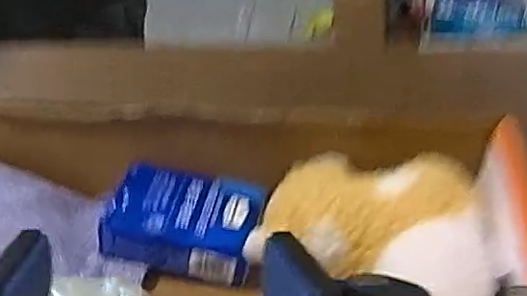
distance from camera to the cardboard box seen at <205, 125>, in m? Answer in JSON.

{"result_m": 0.36}

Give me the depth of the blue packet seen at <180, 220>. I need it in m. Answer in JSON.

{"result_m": 0.34}

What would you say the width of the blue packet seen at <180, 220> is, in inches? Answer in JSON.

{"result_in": 3}

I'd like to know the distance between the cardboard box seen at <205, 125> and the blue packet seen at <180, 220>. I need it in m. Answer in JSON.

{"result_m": 0.05}

